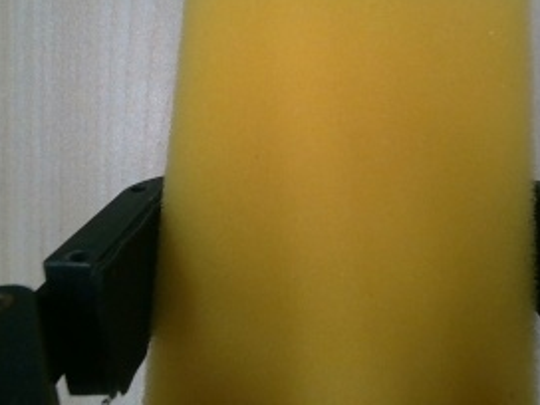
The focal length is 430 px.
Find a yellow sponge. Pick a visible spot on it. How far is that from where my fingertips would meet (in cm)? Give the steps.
Where the fingertips would meet: pixel (337, 191), depth ≈ 11.2 cm
Yellow sponge: pixel (346, 267), depth ≈ 6.7 cm
Ahead = object depth - fingertip depth = 6.7 - 11.2 = -4.5 cm
Right of the fingertips ≈ -0.2 cm
Down from the fingertips ≈ 0.9 cm
Distance = √(ahead² + right² + down²) = √((-4.5)² + (-0.2)² + 0.9²) = 4.6 cm
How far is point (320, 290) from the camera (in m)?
0.067
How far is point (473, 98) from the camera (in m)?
0.070
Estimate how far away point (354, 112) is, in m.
0.070
